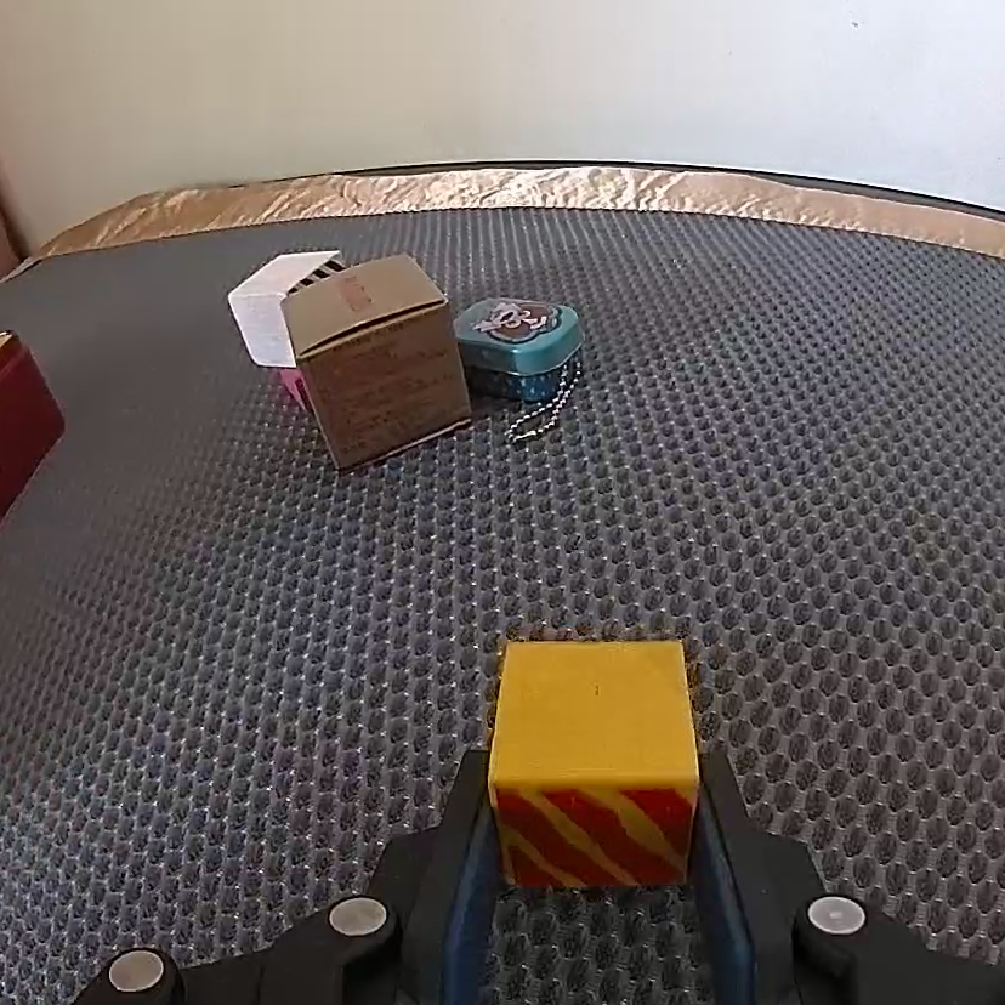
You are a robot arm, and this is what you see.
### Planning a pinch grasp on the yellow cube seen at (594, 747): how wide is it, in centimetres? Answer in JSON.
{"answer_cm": 2.8}

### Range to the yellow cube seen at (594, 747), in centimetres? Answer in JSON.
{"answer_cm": 10.2}

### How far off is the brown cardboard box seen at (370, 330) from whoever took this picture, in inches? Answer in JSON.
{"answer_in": 7.2}

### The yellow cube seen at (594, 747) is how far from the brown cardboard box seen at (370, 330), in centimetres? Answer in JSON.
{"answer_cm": 13.3}

